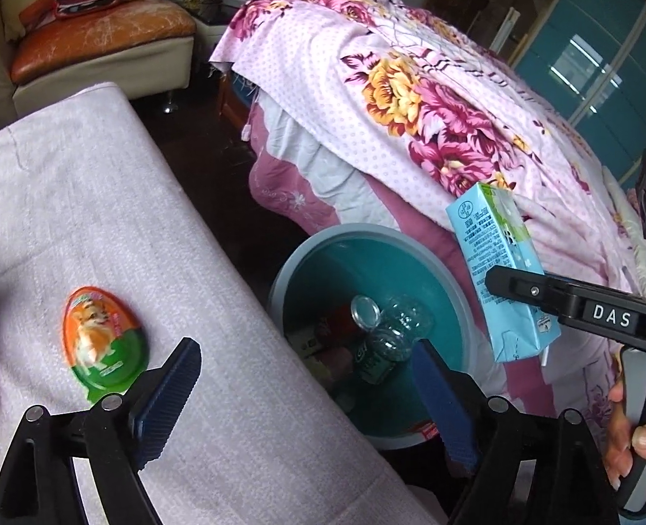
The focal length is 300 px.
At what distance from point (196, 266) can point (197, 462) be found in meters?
0.122

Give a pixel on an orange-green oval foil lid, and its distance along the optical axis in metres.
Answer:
(105, 342), 0.120 metres

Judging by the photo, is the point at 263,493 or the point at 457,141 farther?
the point at 457,141

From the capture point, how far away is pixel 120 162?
204mm

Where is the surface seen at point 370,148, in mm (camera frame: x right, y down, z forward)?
(67, -158, 390)

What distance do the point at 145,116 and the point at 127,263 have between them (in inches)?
44.10

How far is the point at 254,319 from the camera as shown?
0.589 ft

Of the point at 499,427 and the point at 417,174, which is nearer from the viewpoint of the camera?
the point at 499,427

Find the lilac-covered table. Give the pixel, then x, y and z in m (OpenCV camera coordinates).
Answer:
[83, 221], at (-0.176, -0.031, 0.167)

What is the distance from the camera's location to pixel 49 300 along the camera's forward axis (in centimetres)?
13.2

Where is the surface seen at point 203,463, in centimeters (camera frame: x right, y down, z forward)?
(-6.2, 10.9, 12.5)

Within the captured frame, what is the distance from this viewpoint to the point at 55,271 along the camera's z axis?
0.467 ft

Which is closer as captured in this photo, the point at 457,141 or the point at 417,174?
the point at 457,141

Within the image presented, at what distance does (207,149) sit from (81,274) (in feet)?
3.069

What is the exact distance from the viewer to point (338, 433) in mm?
158

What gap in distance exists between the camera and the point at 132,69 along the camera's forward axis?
65.7 centimetres

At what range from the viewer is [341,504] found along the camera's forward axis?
0.134 metres

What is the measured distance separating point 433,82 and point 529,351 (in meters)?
0.374

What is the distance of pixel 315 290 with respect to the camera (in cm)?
39.9
